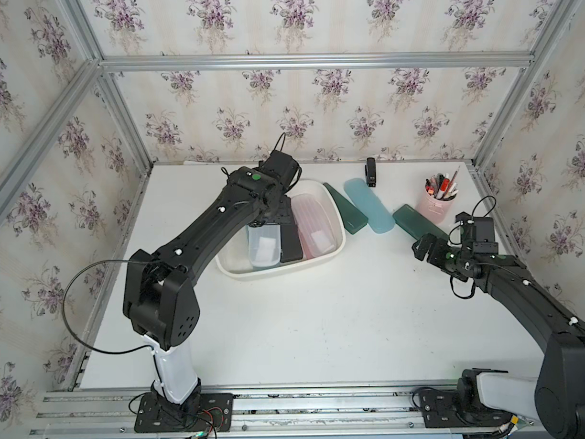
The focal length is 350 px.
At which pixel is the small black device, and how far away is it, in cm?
(370, 170), 117.0 cm
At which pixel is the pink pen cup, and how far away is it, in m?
(440, 191), 1.015 m
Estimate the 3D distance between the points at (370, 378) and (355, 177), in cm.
62.7
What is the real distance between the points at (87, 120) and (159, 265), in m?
0.64
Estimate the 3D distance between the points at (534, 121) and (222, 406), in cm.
110.5
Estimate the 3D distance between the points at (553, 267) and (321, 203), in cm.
65.5
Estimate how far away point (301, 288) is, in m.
0.94
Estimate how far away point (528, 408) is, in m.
0.51
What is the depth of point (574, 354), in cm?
42.2
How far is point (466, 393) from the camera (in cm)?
67.2
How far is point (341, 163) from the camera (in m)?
1.26
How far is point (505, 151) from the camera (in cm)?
114.7
